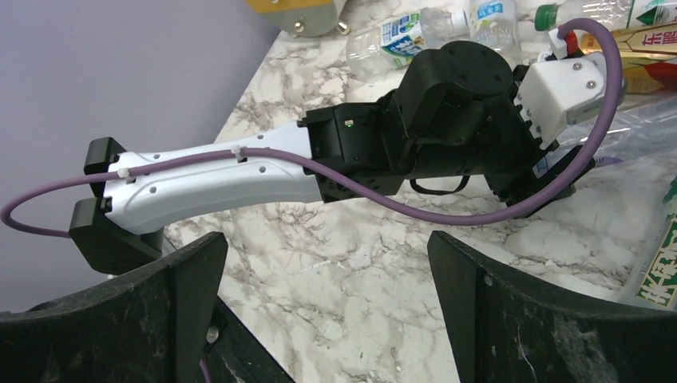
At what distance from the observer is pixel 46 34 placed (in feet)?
1.960

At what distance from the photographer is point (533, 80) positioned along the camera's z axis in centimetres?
27.1

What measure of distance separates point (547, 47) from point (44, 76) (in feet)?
2.721

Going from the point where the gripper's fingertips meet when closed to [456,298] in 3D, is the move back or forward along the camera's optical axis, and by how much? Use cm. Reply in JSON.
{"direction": "back", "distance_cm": 3.3}

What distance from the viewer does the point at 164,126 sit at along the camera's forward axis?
78.1 centimetres

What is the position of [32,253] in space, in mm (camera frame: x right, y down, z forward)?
(-627, 121, 694)

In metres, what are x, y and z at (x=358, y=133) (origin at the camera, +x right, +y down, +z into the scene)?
(0.014, -0.051, 0.292)

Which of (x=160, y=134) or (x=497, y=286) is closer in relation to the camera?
(x=497, y=286)

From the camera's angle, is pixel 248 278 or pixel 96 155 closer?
pixel 96 155

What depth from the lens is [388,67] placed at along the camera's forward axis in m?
0.598

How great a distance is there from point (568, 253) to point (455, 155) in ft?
0.663

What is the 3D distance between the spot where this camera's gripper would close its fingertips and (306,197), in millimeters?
163

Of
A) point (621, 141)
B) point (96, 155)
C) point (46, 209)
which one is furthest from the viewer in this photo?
point (46, 209)

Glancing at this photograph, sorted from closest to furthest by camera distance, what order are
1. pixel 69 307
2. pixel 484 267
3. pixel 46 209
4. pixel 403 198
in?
pixel 69 307 < pixel 484 267 < pixel 403 198 < pixel 46 209

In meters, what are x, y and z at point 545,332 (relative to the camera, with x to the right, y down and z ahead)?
(0.040, 0.027, 0.067)

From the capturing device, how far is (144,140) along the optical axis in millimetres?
764

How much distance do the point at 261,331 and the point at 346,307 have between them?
6.39 inches

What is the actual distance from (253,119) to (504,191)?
0.586 metres

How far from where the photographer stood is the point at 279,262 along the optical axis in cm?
59.3

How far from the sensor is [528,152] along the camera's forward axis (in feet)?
0.997

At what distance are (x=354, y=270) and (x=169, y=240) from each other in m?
0.496

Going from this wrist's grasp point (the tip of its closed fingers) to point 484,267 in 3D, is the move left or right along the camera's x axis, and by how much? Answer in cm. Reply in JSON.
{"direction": "right", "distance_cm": 4.8}

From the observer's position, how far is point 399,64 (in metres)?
0.587

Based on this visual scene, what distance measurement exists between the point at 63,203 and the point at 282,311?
523 mm

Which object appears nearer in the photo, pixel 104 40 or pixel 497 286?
pixel 497 286

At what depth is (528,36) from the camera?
494 millimetres

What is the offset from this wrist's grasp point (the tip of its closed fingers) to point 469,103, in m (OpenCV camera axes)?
(0.098, -0.083, 0.095)
